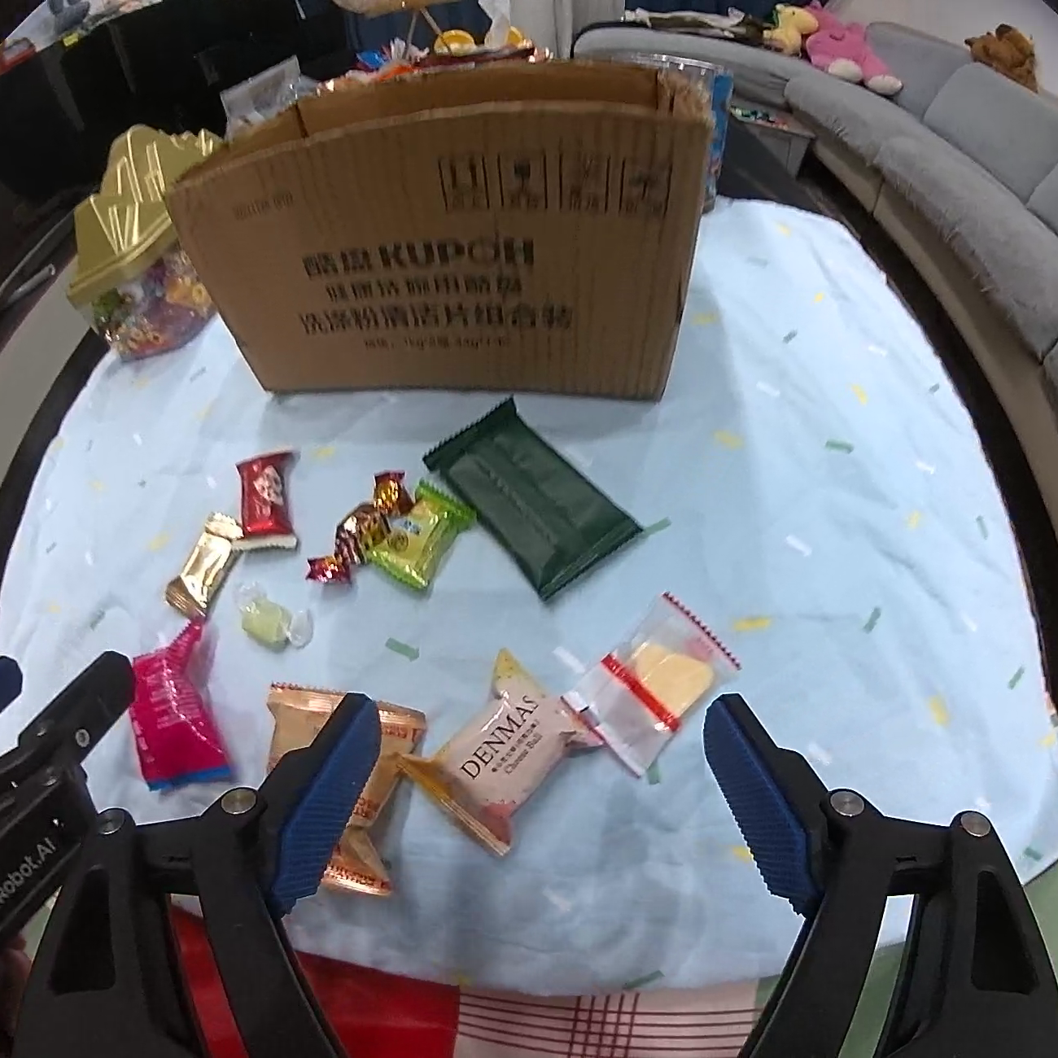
Q: left or right: which way does the dark green packet at (551, 519) go to reach the light blue cloth at (859, 567)?
A: right
Q: With respect to the picture, does the brown cardboard box at (501, 225) head down or up to reach the dark green packet at (551, 519)?
A: down
Q: Is the dark green packet at (551, 519) small enough across to fit between gripper fingers set to 0.1 metres? (Y/N)
A: Y
Q: Taking the brown cardboard box at (501, 225) as the reference point, is the light blue cloth at (859, 567) to the right or to the left in the picture?
A: right
